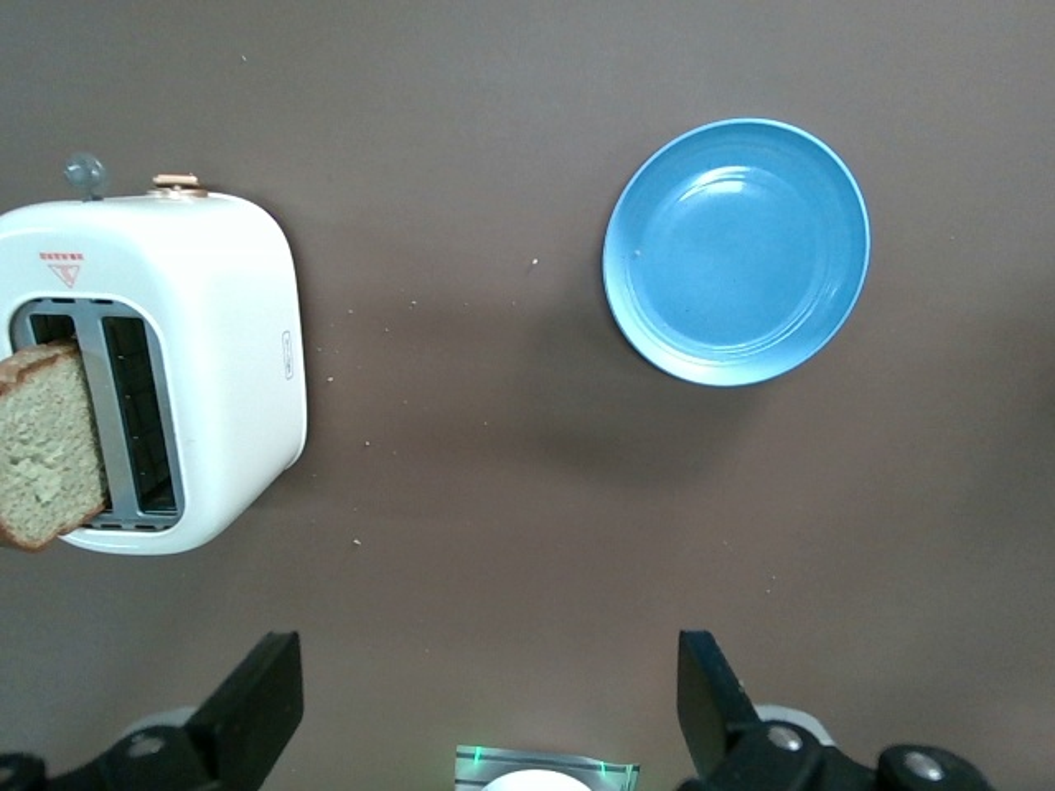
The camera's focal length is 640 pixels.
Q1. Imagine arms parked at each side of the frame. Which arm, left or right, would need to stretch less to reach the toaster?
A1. left

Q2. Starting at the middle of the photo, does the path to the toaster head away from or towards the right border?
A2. away from

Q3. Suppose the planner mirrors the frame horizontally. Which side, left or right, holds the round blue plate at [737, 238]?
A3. left

